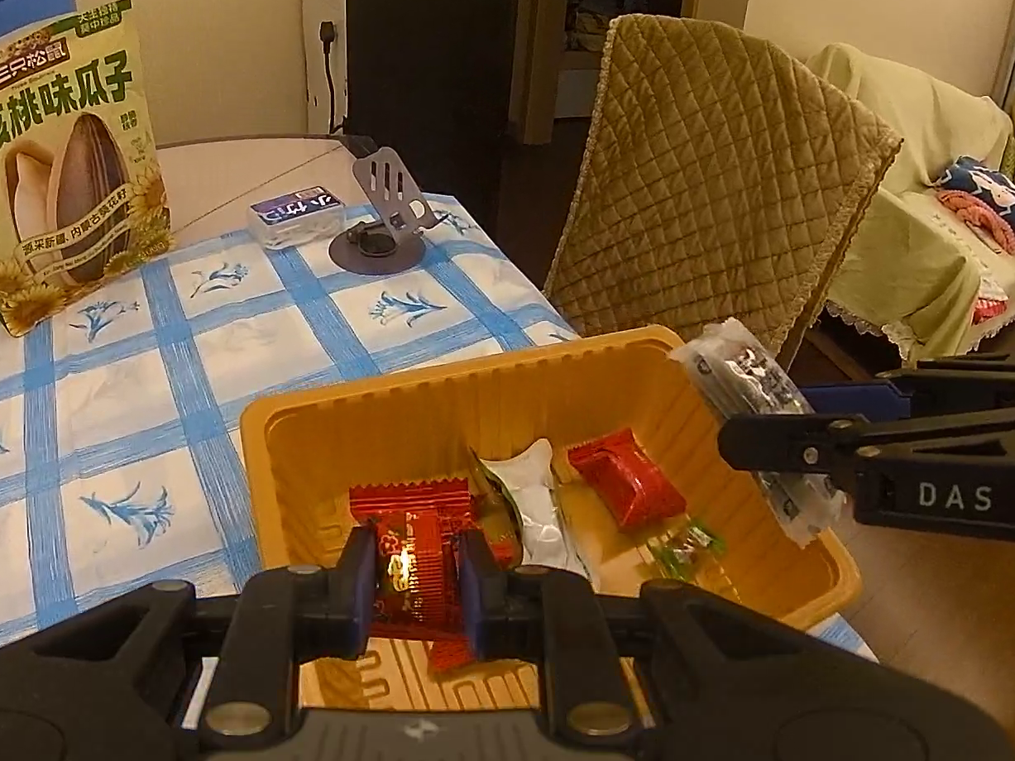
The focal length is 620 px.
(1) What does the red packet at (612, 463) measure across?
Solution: Approx. 36 mm.
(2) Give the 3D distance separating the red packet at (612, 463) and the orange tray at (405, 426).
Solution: Approx. 123 mm.
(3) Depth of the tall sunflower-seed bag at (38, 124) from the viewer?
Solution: Approx. 386 mm.
